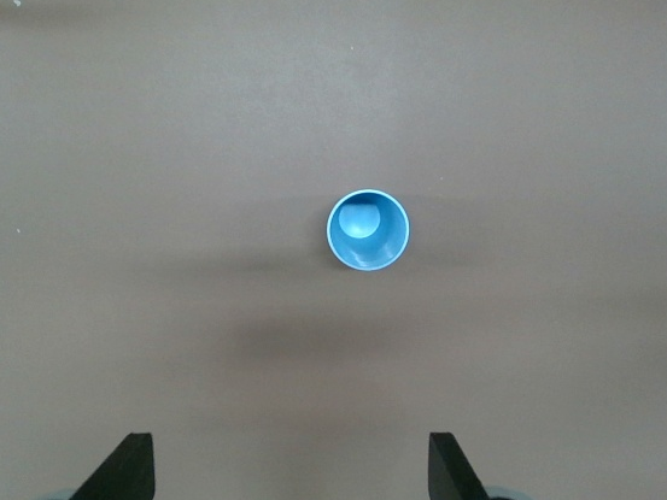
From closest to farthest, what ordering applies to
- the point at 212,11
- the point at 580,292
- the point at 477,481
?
the point at 477,481 → the point at 212,11 → the point at 580,292

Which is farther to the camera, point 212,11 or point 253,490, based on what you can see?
point 253,490

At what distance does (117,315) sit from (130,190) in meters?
0.151

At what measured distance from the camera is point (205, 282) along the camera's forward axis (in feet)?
1.802

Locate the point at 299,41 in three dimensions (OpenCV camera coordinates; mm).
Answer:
(-36, -221, 500)

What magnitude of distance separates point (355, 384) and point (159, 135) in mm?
373

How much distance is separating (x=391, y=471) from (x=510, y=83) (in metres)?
0.495

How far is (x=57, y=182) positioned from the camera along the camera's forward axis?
1.707 ft

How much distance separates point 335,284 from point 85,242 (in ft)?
0.974

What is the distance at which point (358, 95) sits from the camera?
1.691 ft

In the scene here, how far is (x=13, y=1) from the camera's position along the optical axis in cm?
48.2

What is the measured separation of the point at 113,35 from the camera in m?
0.492

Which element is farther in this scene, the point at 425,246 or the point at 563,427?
the point at 563,427

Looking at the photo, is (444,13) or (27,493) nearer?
(444,13)

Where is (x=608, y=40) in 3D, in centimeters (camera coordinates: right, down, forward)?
(29.4, -22.4, 51.1)

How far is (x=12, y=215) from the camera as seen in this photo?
52.5 centimetres

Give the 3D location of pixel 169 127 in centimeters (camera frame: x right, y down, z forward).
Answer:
(-18.0, -13.5, 51.3)

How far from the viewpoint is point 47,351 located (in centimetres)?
55.6

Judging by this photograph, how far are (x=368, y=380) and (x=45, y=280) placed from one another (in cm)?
40.7

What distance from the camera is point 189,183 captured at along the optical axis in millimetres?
527

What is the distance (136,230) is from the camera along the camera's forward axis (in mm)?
535

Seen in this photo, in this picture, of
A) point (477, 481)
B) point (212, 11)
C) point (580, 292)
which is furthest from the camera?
point (580, 292)

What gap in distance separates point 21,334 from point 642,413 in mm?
789
